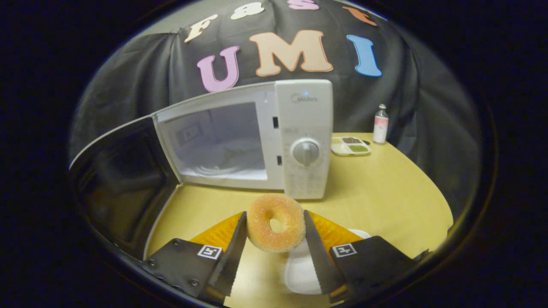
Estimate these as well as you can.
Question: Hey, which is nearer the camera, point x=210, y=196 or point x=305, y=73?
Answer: point x=210, y=196

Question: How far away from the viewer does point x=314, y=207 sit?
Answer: ~26.3 cm

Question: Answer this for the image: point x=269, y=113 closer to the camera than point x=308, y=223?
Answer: no

